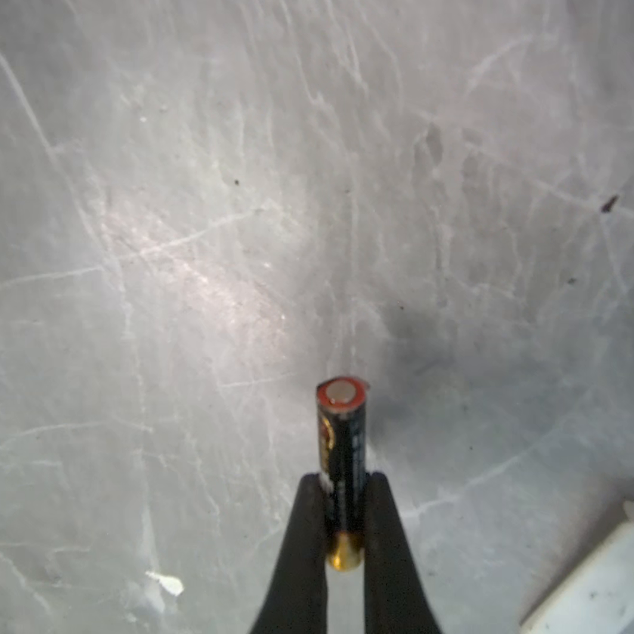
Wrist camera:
> What's the end-to-end length of the black gold-ended cylindrical battery? In metres, please. A rough figure will do. Format: JSON
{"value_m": 0.04}
> i need the depth for the black gold-ended cylindrical battery
In metres, please. A rough figure will do. Format: JSON
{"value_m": 0.08}
